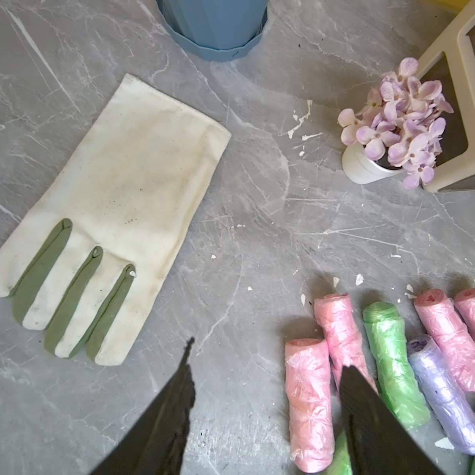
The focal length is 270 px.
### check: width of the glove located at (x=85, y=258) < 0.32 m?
Yes.

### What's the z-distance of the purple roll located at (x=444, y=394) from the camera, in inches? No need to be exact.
Roughly 11 in.

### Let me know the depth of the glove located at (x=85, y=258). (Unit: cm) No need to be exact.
Roughly 25 cm.

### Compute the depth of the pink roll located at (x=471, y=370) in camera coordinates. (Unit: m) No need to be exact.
Roughly 0.28 m.

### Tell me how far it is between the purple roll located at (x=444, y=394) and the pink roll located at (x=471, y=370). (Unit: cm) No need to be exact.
Roughly 4 cm.

